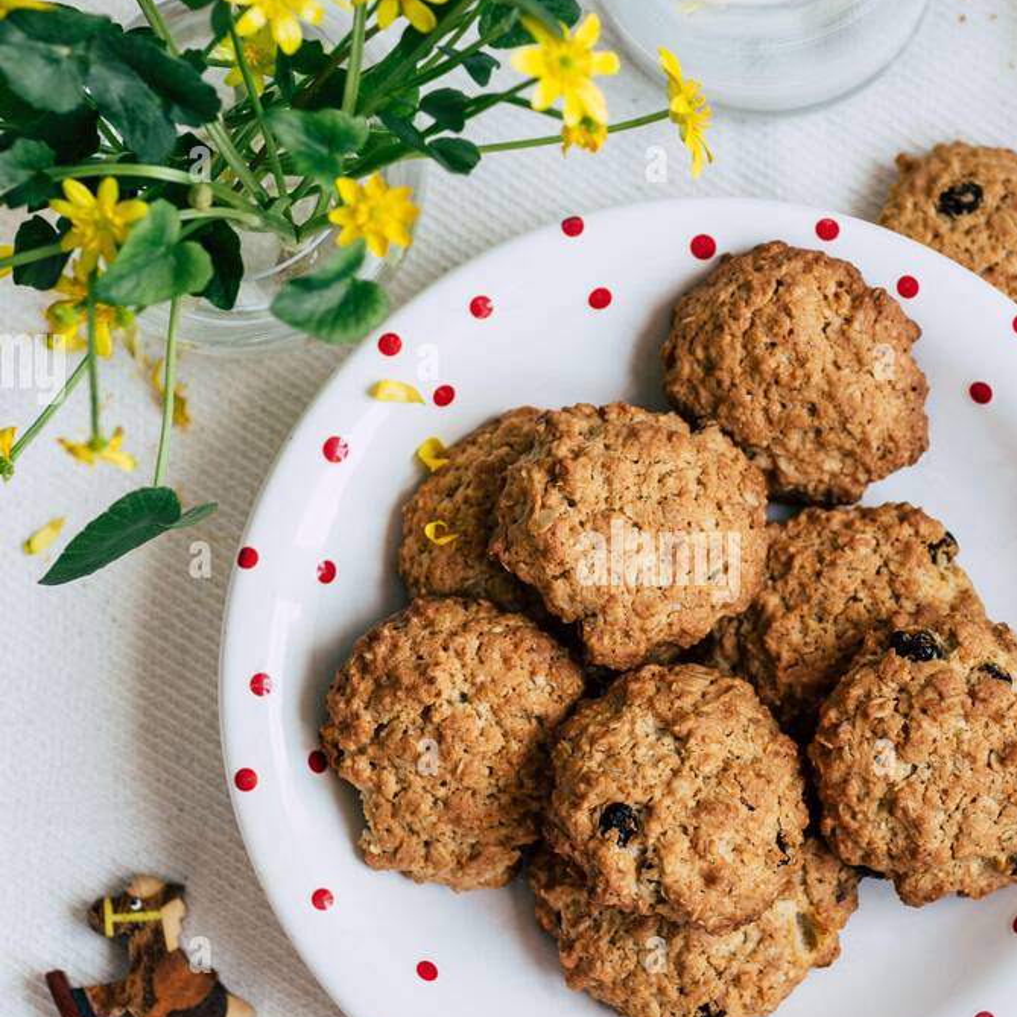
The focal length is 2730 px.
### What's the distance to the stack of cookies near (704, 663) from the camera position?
~68.4 cm.

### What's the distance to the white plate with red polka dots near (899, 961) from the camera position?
~68.3 cm.

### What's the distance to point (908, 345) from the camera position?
~67.1 cm.

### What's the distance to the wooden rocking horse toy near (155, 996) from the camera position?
~71.8 cm.

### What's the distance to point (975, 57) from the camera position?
~72.9 cm.

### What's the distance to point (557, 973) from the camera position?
~68.2 cm.

